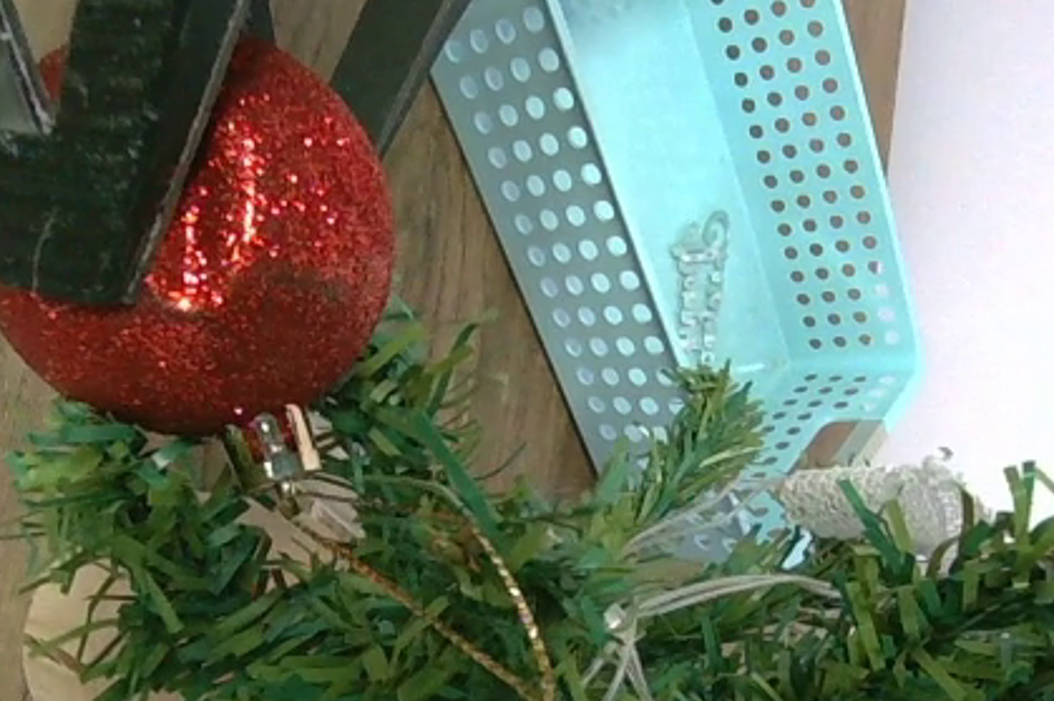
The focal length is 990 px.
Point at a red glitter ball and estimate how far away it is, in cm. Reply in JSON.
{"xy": [257, 310], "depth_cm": 10.5}
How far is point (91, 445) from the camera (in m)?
0.113
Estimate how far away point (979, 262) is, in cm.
68.8
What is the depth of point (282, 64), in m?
0.111
